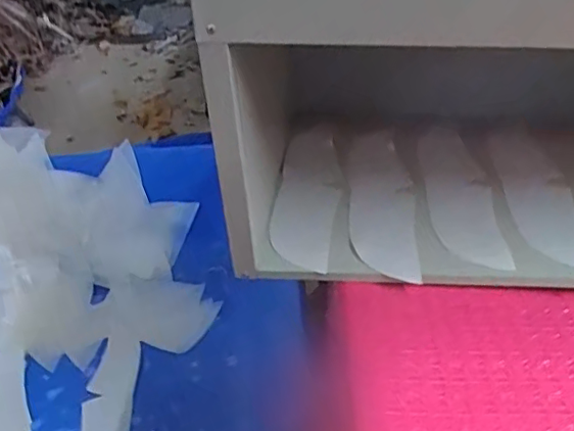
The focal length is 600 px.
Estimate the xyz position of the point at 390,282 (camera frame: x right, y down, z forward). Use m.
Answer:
(0.089, 0.057, 0.516)

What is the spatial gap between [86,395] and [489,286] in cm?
56.3

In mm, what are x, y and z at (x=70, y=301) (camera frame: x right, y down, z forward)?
(-346, 138, 964)

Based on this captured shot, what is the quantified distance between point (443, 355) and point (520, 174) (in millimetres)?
250

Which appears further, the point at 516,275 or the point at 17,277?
the point at 17,277

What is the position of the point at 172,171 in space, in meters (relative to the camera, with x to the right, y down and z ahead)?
(-0.188, -0.073, 0.987)

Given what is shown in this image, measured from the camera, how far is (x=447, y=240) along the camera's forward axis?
1.775 feet

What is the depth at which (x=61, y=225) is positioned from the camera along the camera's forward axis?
1013 millimetres

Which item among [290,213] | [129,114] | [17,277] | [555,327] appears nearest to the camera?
[555,327]

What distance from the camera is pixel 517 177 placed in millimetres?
609

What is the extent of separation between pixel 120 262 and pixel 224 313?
0.209 m

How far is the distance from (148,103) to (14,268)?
6.052 ft

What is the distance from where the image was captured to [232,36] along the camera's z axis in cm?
39.3

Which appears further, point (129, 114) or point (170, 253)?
point (129, 114)

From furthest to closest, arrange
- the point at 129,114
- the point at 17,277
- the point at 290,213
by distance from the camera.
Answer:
the point at 129,114 → the point at 17,277 → the point at 290,213

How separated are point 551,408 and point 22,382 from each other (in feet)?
2.337

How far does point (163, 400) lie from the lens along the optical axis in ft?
2.647

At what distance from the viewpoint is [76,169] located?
1009 millimetres

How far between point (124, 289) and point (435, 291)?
0.630m

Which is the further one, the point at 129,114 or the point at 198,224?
the point at 129,114

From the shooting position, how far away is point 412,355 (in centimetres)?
45.2

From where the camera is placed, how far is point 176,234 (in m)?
1.014

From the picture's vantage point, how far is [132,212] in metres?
1.012
